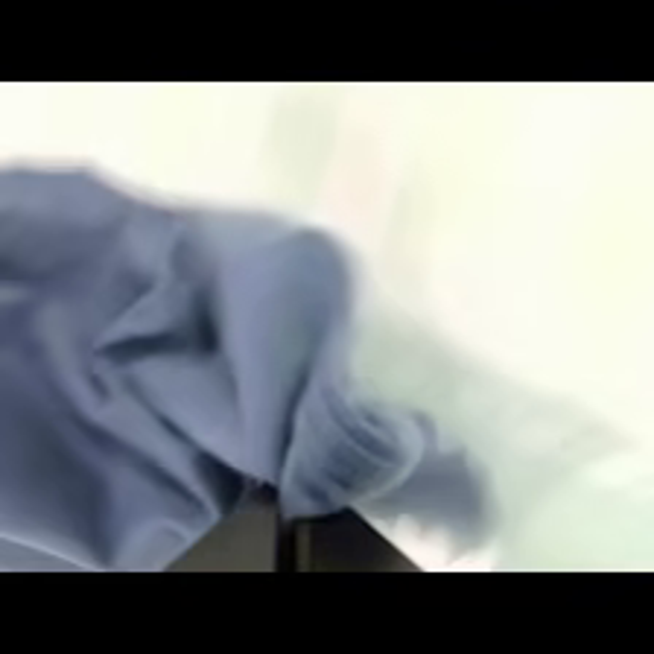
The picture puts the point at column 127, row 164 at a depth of 400 mm.
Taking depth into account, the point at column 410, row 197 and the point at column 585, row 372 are 112 mm apart.
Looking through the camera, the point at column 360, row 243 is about 333 mm away.
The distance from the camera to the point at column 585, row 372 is 296 mm.
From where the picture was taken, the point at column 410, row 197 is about 314 mm away.
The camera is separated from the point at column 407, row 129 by 308 mm.
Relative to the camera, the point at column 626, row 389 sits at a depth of 290 mm.
